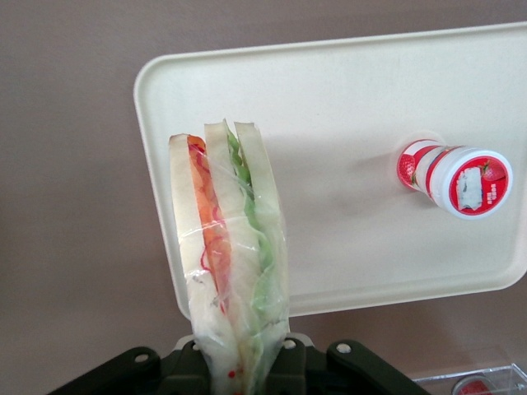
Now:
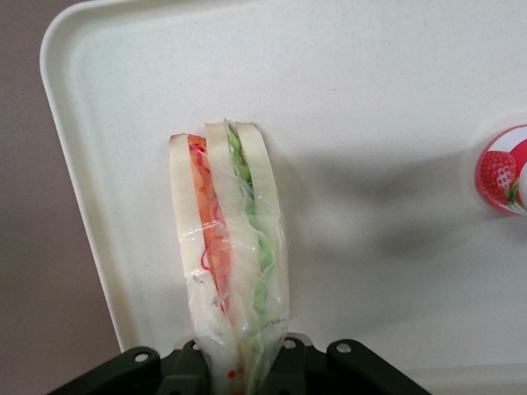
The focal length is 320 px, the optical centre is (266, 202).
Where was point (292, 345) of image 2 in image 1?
on the gripper
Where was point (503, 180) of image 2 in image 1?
[409, 171]
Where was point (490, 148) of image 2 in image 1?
[404, 152]
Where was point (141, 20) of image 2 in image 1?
[200, 65]
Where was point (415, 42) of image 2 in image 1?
[365, 89]
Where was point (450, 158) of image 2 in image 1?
[383, 157]
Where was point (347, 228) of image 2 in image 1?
[323, 198]
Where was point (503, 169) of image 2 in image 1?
[409, 165]
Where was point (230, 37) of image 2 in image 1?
[256, 79]
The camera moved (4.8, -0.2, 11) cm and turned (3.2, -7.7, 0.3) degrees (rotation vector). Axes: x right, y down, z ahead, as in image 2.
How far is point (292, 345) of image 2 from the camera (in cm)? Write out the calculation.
Same point in image 1: it moves with the camera, so can't triangulate
Depth by eye ≈ 11.6 cm
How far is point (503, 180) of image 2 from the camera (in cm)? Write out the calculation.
Same point in image 1: (409, 171)
Lens distortion: small
Without the rotation = (409, 171) rotated by (-3.2, 7.7, -0.3) degrees = (463, 186)
Parallax in x = 463 - 503 = -40 px
Pixels from centre = 463 - 266 = 197 px
Depth = (focal length * move right - pixels from centre * move ahead) / parallax = (320 * 4.8 - 197 * 11) / (-40) = (1536 - 2167) / (-40) = -631 / (-40) = 15.8 cm
